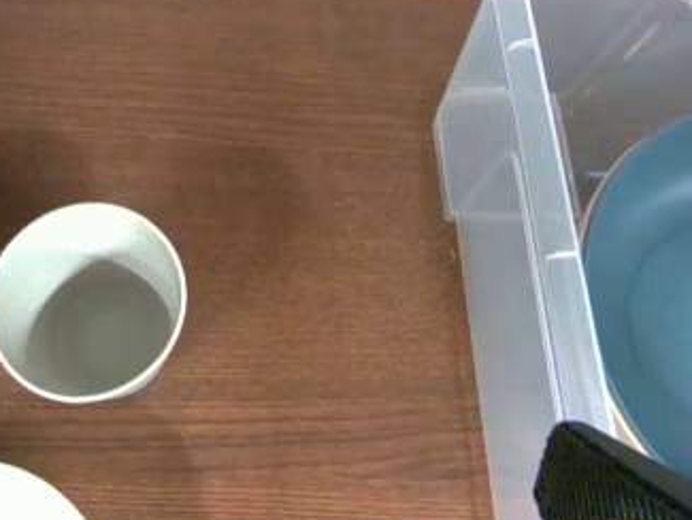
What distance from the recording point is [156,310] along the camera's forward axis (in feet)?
1.114

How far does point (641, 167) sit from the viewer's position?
34.2cm

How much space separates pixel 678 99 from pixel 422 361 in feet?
0.669

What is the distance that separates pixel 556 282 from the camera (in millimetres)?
238

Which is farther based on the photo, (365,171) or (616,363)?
(365,171)

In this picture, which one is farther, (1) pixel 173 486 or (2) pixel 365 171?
(2) pixel 365 171

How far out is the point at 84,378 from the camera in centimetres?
32.3

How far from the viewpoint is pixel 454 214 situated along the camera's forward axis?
0.371 m

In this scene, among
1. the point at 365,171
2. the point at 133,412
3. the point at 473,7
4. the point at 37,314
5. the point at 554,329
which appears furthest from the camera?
the point at 473,7

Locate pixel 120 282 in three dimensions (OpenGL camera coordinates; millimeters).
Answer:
(-114, -12, -339)

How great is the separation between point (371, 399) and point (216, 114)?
174mm

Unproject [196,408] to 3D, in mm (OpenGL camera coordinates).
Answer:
(-72, -71, -330)

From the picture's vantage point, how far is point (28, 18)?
37.8cm

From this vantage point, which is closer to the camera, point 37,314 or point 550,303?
point 550,303

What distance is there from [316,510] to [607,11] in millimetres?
266

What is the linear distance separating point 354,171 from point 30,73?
0.193 metres

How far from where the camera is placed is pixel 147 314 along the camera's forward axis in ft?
1.109

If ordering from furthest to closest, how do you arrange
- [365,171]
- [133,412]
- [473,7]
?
[473,7] → [365,171] → [133,412]

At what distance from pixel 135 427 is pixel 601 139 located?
298 millimetres

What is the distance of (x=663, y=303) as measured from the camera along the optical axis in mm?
365

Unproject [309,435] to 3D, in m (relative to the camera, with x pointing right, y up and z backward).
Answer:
(-0.019, -0.083, -0.337)

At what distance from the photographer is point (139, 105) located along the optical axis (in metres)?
0.374

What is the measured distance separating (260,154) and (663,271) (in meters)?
0.208
